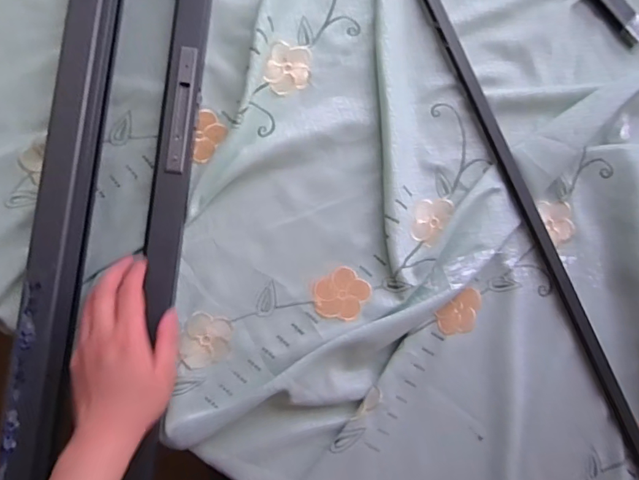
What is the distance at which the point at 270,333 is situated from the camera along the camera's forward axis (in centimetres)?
51.0

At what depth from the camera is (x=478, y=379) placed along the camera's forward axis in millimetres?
503

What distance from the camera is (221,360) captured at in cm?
51.3

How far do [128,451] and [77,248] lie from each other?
21.6 cm

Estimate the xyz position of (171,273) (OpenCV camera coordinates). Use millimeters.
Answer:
(-156, 38, 517)

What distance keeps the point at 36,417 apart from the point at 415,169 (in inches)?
18.34

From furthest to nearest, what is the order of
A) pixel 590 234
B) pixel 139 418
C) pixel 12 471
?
pixel 590 234 > pixel 12 471 > pixel 139 418

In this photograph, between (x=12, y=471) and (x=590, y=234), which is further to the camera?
(x=590, y=234)

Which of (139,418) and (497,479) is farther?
(497,479)

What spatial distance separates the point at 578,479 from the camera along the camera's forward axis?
48.9cm

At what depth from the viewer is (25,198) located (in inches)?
20.99

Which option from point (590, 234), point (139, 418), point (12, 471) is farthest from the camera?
point (590, 234)

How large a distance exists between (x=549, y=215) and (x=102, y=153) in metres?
0.507

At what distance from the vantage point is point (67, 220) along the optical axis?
501mm

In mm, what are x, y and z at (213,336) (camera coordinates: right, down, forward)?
(-113, 106, 514)

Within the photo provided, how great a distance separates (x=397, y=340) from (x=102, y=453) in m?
0.293

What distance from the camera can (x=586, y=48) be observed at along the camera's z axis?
0.544m

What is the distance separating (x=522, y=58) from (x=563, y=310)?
30.5 centimetres

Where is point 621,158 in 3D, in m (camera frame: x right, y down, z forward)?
(0.353, -0.095, 0.509)

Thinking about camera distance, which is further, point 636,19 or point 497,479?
point 636,19

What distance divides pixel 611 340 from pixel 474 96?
33.2 cm

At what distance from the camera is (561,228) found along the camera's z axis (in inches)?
20.61

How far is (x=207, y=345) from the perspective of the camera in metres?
0.512
